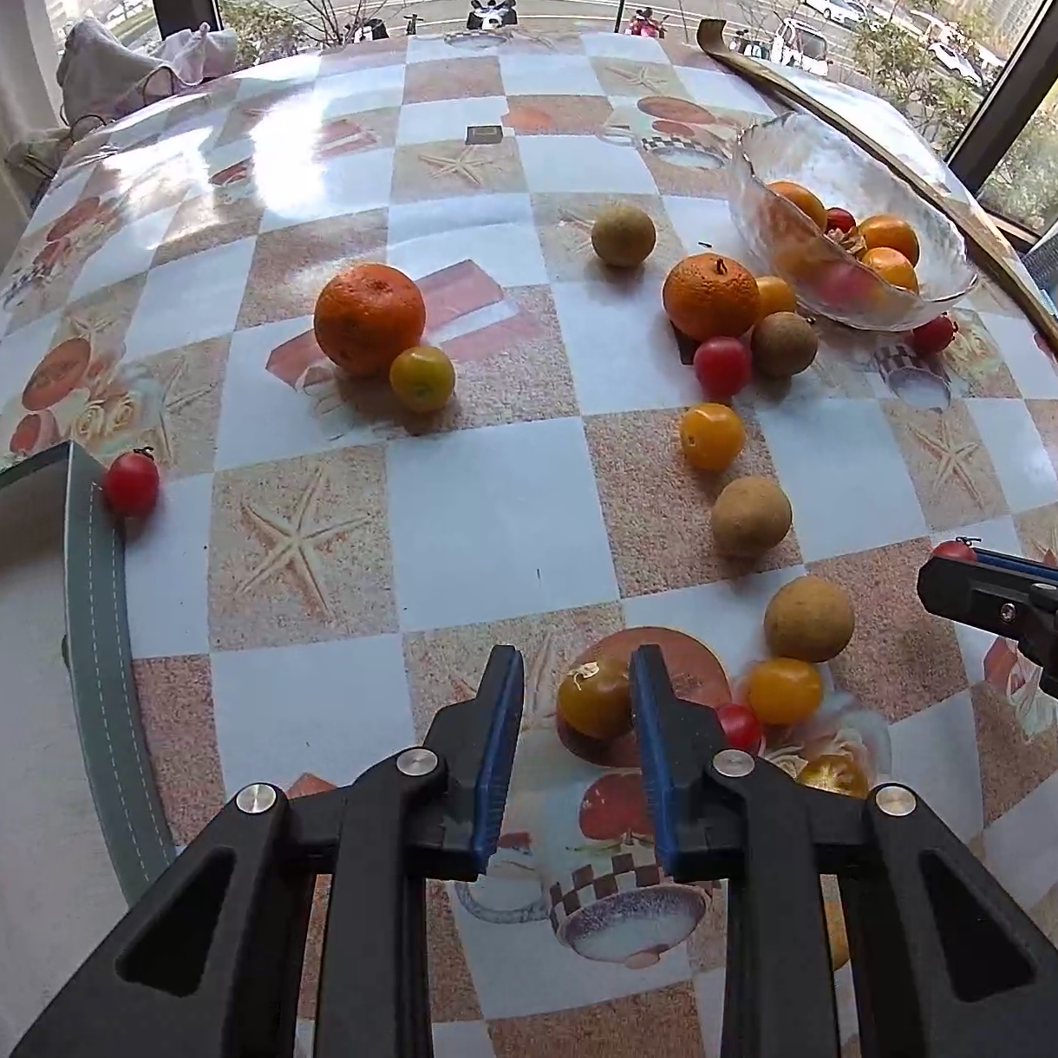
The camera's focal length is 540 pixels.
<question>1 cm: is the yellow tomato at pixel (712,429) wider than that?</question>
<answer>yes</answer>
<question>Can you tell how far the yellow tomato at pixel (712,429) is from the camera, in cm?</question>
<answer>approximately 16.3 cm</answer>
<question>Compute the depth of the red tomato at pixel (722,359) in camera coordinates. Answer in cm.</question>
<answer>approximately 17.4 cm</answer>
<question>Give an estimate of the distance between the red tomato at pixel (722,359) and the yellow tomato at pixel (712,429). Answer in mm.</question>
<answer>approximately 30 mm</answer>
